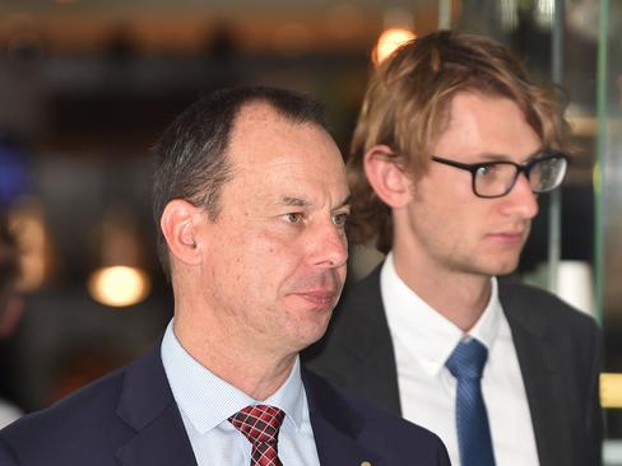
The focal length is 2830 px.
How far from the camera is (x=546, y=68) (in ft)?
22.5

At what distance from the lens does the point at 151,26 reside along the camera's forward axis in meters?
25.1

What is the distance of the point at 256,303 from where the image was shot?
386cm

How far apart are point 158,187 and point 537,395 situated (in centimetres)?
119

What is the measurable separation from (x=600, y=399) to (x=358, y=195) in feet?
2.05

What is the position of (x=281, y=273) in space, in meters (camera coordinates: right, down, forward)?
(-0.04, 0.05, 3.83)

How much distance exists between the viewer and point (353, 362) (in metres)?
5.09

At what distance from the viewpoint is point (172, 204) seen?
13.3ft

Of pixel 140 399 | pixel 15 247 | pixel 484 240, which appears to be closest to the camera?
pixel 140 399

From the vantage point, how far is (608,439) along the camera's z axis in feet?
22.7

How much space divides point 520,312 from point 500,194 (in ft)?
1.58

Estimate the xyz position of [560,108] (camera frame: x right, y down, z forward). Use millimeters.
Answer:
(502, -250, 5703)

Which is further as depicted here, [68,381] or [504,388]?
[68,381]

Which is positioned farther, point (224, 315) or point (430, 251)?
point (430, 251)

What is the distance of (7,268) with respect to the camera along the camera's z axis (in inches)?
283

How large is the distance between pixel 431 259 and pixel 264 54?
20.5 meters

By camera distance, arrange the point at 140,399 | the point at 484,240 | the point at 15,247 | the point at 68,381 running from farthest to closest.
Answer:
the point at 68,381
the point at 15,247
the point at 484,240
the point at 140,399

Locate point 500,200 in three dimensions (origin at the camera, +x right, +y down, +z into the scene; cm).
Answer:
(33, -6, 500)

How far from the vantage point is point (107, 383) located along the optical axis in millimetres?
3945

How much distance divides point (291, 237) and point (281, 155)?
0.43ft

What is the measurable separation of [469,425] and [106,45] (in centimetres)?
2080

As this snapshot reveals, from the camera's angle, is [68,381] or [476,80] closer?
[476,80]

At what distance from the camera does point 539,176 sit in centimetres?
520
